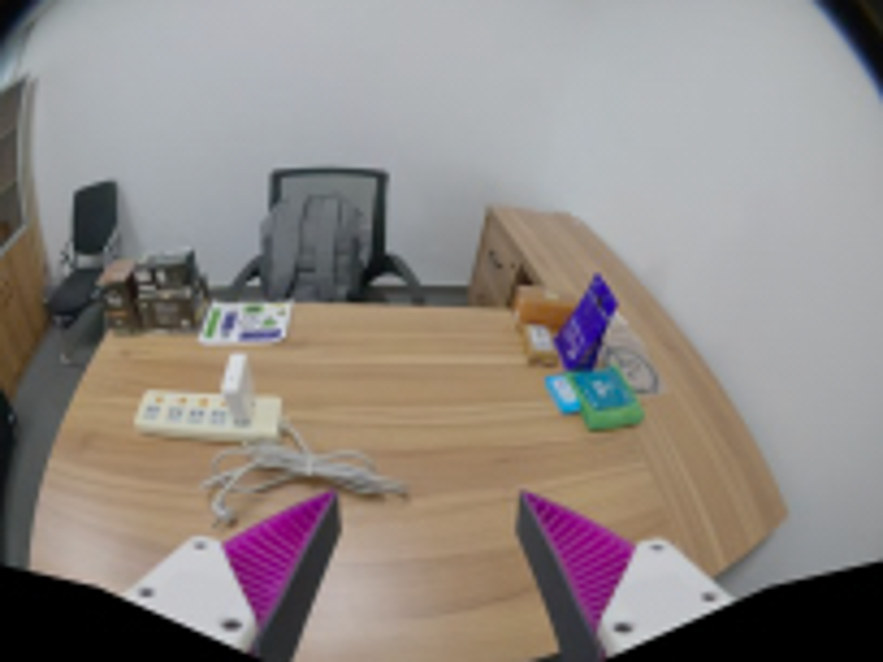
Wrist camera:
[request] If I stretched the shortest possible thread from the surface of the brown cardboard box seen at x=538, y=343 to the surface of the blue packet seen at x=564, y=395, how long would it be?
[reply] around 5.2cm
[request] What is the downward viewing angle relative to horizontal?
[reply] around 38 deg
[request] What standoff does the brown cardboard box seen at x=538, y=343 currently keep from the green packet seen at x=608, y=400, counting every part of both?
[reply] around 5.3cm
